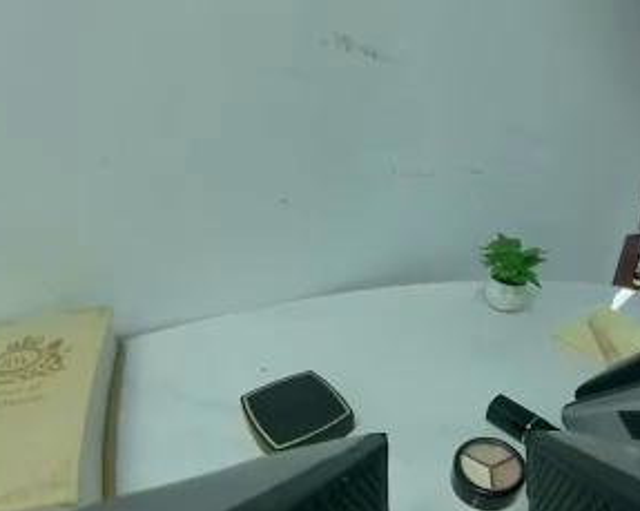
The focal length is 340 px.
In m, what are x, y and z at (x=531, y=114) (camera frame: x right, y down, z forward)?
(0.412, -0.308, 0.572)

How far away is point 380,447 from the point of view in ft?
0.307

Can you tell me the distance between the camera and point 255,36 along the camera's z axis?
33.9 centimetres

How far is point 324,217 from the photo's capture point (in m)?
0.440

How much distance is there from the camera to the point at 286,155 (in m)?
0.396

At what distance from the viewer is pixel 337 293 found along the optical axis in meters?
0.478

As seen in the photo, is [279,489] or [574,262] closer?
[279,489]

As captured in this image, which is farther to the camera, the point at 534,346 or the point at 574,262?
the point at 574,262

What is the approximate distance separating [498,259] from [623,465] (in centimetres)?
39.2

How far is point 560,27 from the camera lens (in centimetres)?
53.0

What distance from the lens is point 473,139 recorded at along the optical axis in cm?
51.8

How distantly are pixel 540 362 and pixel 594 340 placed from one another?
4.20 inches

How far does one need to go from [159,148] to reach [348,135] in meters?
0.213

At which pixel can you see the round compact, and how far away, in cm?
[485, 471], 17.1 cm

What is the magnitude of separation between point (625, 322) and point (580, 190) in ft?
2.083

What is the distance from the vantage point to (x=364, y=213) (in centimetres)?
46.5

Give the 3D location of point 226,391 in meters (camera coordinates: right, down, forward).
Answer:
(-0.085, 0.113, 0.291)

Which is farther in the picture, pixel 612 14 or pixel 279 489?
pixel 612 14
